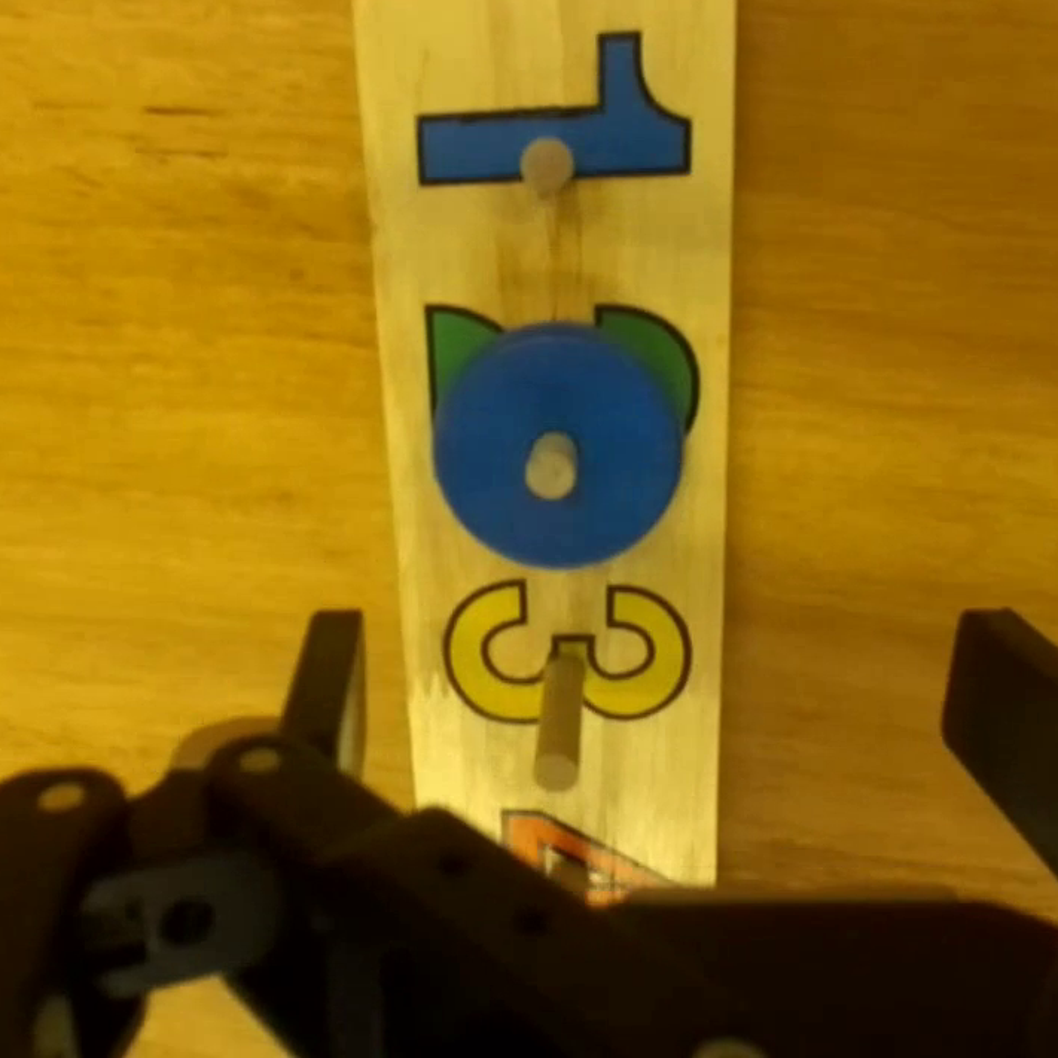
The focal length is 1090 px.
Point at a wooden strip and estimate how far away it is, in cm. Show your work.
Position in the image: (569, 601)
Opposite edges: (387, 438), (726, 438)
Size in pixels = 726 − 387 = 339 px
Actual size ≈ 5.6 cm
Distance = focal length × actual size ÷ size in pixels = 1090 × 5.6 ÷ 339 = 18.0 cm
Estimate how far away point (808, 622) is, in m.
0.189
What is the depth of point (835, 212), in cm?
16.6
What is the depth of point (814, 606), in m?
0.188
